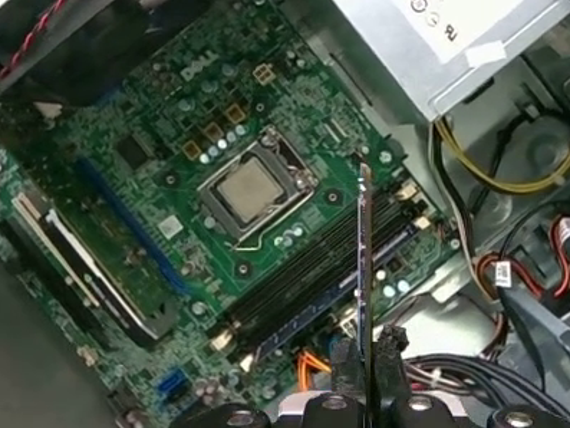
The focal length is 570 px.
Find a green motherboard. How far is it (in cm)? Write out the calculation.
Pixel: (206, 171)
Endpoints: (47, 313), (344, 87)
Size in the image = √((344 - 47)² + (313 - 87)²) = 373 px
Actual size ≈ 24.3 cm
Distance = focal length · actual size / size in the image = 570 · 24.3 / 373 = 37.1 cm
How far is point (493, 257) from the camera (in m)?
0.346
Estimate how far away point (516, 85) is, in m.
0.381
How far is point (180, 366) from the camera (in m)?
0.369
